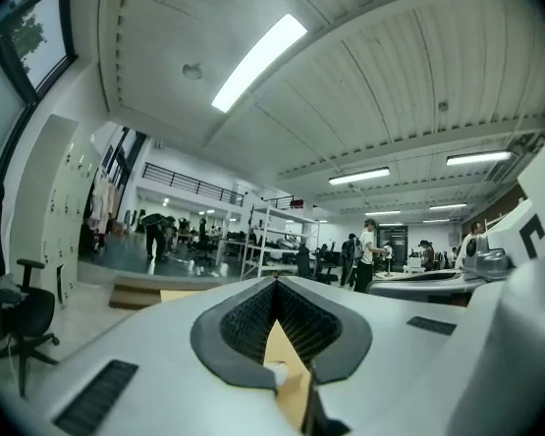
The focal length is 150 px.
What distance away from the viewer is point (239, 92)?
1.093 metres

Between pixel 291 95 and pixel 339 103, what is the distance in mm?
587

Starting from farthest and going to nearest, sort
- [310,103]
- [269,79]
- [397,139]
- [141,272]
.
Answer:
1. [141,272]
2. [397,139]
3. [310,103]
4. [269,79]

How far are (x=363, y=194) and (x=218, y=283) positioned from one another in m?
4.058

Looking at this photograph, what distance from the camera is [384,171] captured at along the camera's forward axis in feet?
6.678

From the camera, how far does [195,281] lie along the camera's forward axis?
2.406 metres

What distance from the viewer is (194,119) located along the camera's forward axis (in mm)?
1866

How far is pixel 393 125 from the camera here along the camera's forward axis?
1447 millimetres

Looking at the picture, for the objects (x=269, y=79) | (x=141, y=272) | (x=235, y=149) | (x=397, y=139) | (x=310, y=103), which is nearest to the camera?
(x=269, y=79)

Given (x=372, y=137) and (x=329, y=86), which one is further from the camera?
(x=372, y=137)

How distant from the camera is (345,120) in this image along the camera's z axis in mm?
1616

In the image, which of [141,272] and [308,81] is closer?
[308,81]

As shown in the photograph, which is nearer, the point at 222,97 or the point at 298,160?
the point at 222,97

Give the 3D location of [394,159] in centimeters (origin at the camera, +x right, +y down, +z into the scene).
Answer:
(223.2, -102.6, 213.2)

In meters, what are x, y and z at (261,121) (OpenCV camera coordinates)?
(-0.158, -1.398, 1.885)

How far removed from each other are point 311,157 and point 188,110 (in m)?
2.271

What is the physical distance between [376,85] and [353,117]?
531 mm

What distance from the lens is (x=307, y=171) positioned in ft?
9.810

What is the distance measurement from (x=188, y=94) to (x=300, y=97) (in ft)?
4.787

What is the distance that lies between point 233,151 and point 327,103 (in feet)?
6.592

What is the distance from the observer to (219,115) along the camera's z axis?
5.863 feet

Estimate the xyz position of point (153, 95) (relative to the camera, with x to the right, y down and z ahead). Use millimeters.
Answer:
(-1677, -1668, 1330)

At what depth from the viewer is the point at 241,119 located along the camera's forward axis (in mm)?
1871
